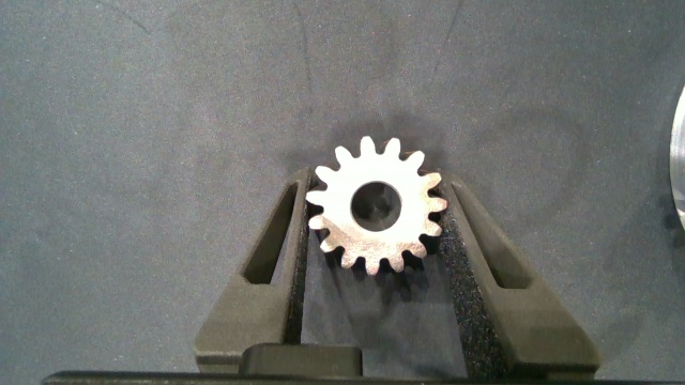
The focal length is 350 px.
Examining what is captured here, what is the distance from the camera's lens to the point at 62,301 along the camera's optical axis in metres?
0.140

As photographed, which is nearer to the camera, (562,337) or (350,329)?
(562,337)

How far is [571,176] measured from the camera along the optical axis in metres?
0.128

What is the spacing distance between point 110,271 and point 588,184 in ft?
0.618

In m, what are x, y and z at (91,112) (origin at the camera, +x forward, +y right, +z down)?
(0.132, -0.096, -0.031)

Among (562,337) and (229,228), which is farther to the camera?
(229,228)

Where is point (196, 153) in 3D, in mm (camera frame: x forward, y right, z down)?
(132, -56, -15)

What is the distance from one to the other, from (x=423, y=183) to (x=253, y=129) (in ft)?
0.216

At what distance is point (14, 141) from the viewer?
135mm

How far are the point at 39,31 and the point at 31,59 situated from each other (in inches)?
0.43

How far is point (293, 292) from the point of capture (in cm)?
7.7

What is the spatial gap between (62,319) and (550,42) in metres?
0.218

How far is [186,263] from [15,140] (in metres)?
0.082

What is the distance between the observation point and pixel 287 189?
0.361 feet

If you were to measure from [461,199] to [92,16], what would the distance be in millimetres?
149

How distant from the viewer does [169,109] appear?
131mm

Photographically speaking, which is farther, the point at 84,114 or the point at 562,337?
the point at 84,114

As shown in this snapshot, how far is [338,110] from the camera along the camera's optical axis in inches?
5.06

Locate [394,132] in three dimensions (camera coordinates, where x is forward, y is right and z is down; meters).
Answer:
(0.128, 0.019, -0.022)

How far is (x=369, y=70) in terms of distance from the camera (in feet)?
0.416

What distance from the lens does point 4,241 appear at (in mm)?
139
